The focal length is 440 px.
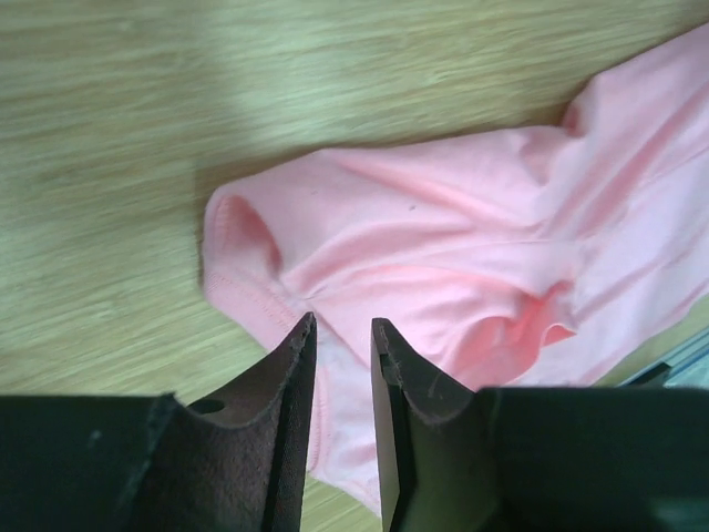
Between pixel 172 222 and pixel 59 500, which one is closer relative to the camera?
pixel 59 500

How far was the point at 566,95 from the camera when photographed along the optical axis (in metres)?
0.233

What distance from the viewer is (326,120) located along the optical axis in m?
0.174

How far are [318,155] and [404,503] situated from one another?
139 mm

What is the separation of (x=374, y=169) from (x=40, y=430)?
0.551 feet

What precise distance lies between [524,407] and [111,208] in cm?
15.8

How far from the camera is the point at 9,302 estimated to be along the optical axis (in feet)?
0.492

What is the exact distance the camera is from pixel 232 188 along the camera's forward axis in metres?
0.168

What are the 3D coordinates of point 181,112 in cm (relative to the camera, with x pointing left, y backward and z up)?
(6.0, -14.8, 5.3)

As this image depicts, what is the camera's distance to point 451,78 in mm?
193

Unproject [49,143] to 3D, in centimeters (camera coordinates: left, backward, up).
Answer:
(9.5, -13.4, 3.9)

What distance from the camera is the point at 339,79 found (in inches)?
6.65

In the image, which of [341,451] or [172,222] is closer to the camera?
[172,222]

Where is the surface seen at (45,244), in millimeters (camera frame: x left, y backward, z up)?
(106, -147, 8)

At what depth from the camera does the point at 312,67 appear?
162 millimetres

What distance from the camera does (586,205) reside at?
0.268 meters

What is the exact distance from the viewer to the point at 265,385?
0.085 m

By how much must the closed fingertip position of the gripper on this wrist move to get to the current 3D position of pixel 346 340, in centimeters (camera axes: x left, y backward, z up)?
(0.2, -9.2, -2.2)

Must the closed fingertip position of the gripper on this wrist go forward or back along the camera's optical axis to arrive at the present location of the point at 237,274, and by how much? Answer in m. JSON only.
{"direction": "forward", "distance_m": 0.037}

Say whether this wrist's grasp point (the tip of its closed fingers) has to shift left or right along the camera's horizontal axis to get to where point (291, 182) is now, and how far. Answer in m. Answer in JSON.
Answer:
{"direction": "left", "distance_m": 0.022}

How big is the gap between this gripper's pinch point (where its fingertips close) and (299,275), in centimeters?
5.2

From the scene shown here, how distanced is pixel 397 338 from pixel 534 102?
0.557ft

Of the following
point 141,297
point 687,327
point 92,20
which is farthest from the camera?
point 687,327

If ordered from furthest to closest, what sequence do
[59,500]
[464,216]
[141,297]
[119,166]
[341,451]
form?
[341,451] > [464,216] > [141,297] > [119,166] > [59,500]

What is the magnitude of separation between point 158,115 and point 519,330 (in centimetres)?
24.7

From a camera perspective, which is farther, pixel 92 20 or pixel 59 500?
pixel 92 20

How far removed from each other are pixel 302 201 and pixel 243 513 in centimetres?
13.7
